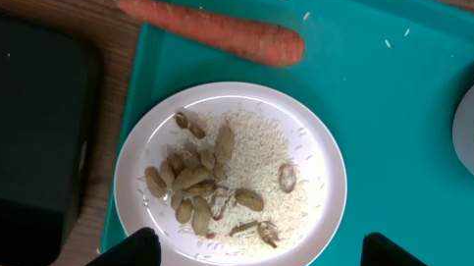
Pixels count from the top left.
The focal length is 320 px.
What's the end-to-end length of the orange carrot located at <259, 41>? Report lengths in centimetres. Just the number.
12.7
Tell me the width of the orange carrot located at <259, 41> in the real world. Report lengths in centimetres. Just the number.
2.1
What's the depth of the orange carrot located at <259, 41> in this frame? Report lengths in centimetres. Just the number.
21.7
